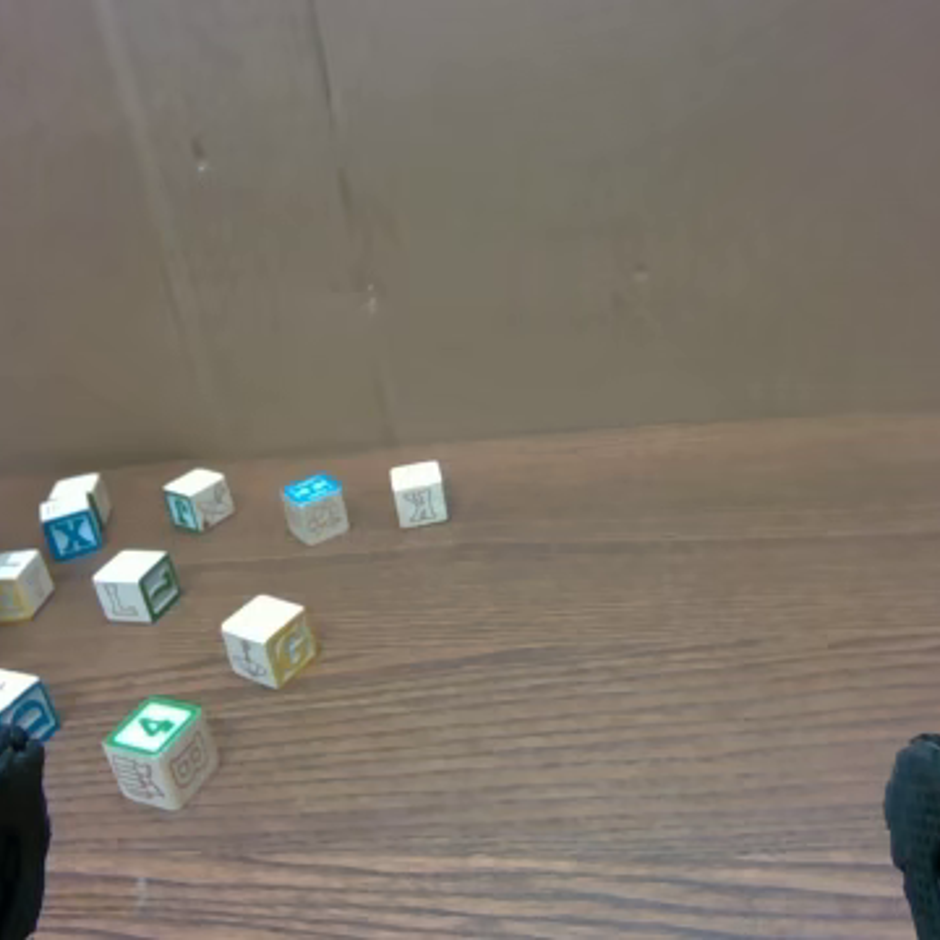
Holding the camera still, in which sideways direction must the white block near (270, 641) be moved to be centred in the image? Right.
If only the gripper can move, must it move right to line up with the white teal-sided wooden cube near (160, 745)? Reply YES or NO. NO.
